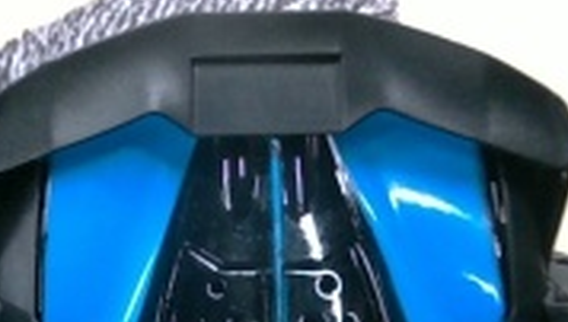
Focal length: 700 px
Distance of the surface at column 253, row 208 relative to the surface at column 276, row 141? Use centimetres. A straight line from the surface at column 276, row 141 to the surface at column 253, row 208 would be 0.8 cm long.
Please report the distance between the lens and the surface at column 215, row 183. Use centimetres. Seen from the camera, the surface at column 215, row 183 lies at a depth of 7.8 cm.
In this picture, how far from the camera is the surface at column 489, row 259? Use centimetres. Along the camera's viewing axis, the surface at column 489, row 259 is 7.7 cm out.
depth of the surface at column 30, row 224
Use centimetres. The surface at column 30, row 224 lies at roughly 7.6 cm from the camera.
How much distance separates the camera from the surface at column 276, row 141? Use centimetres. Seen from the camera, the surface at column 276, row 141 lies at a depth of 7.9 cm.
